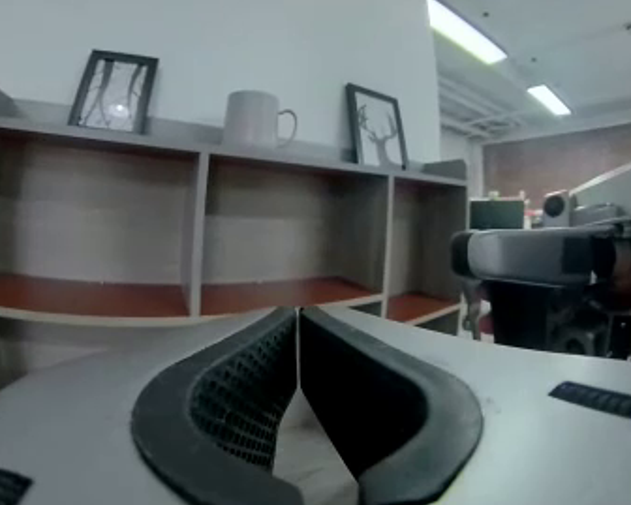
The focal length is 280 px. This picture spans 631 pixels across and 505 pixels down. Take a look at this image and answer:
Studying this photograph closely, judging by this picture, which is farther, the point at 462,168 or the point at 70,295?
the point at 462,168

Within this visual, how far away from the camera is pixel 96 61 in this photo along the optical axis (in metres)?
0.29

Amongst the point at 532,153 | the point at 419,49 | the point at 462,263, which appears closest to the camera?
the point at 462,263

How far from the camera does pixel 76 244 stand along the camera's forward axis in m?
0.35

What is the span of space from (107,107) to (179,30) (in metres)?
0.19

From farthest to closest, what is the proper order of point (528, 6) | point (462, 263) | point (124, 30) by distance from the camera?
point (528, 6)
point (124, 30)
point (462, 263)

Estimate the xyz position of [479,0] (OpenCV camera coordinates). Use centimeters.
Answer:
(139.4, -187.9, 151.9)

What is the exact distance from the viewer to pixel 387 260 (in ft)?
1.61

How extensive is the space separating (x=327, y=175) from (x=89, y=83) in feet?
1.43

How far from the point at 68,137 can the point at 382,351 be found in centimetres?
36.3

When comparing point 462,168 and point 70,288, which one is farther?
point 462,168

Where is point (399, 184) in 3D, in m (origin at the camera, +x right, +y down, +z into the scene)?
(0.189, -0.145, 0.613)

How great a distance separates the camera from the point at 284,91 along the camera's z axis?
1.550 feet

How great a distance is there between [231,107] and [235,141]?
5.4 centimetres

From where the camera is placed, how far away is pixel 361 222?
535mm

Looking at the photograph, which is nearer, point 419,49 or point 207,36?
point 207,36

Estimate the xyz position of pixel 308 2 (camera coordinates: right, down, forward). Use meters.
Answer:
(-0.005, -0.531, 0.457)

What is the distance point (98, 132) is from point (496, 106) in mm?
4585

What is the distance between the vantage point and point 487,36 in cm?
154.0

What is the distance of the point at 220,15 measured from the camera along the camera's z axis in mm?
377

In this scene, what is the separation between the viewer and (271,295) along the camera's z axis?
1.490 feet

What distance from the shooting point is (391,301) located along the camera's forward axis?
2.165 ft

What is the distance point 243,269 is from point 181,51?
1.304 ft
